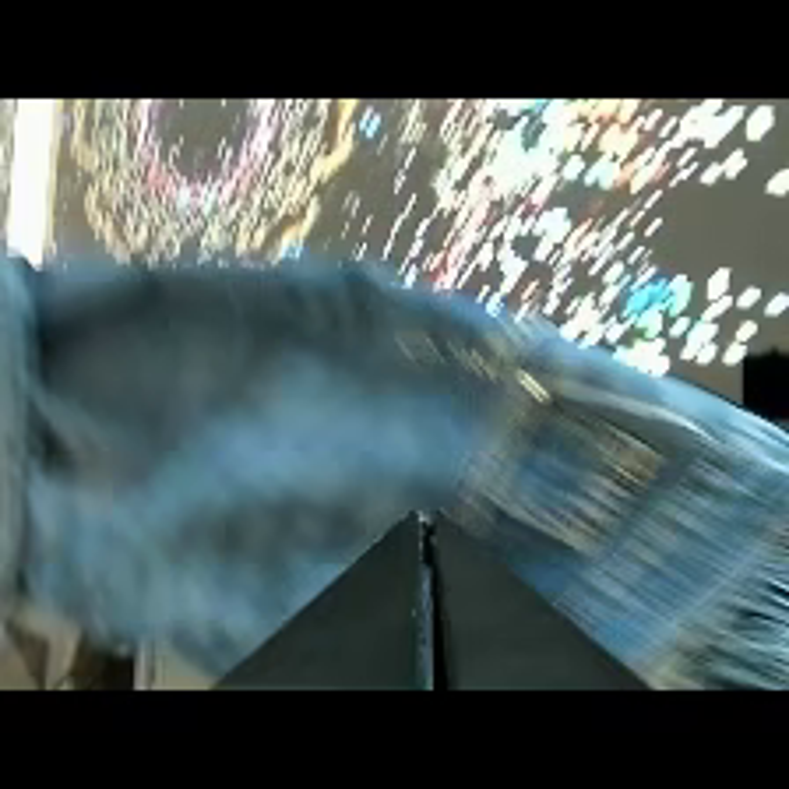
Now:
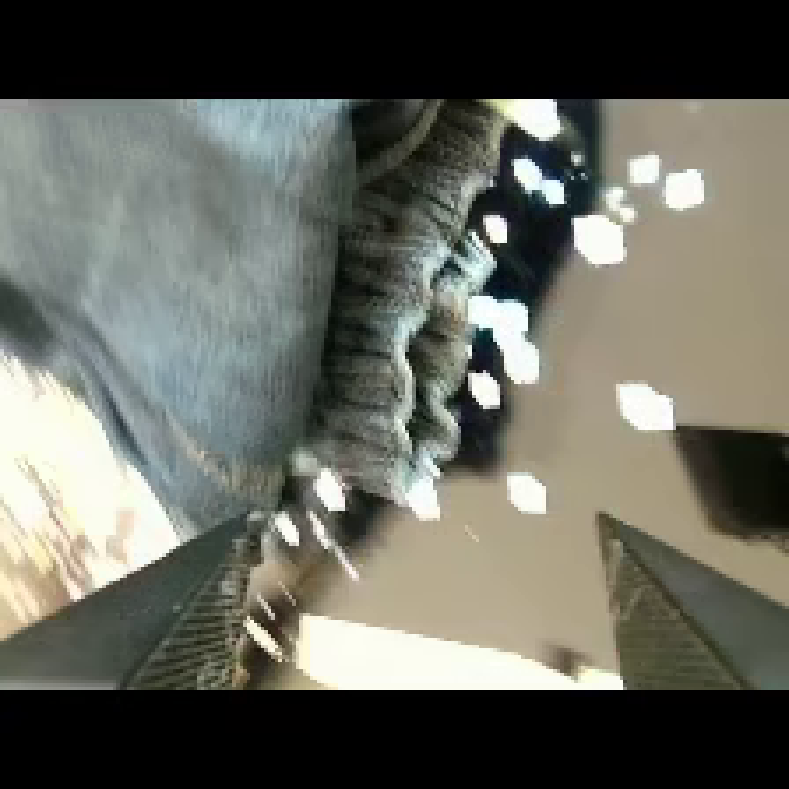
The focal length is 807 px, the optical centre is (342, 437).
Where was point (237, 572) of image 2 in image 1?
on the gripper
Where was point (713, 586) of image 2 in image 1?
on the gripper
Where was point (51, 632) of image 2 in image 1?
on the gripper
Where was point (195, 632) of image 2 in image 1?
on the gripper
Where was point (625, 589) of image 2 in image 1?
on the gripper
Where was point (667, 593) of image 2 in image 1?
on the gripper
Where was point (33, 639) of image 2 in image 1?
on the gripper
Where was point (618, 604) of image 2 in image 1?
on the gripper
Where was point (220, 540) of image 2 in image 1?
on the gripper
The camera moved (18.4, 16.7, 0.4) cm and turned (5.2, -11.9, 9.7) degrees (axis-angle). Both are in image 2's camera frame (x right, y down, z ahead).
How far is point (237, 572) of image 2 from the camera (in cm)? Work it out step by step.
Match in image 1: it moves with the camera, so can't triangulate
Estimated depth ≈ 15.3 cm
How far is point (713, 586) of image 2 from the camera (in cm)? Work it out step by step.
Match in image 1: it moves with the camera, so can't triangulate
Estimated depth ≈ 12.9 cm
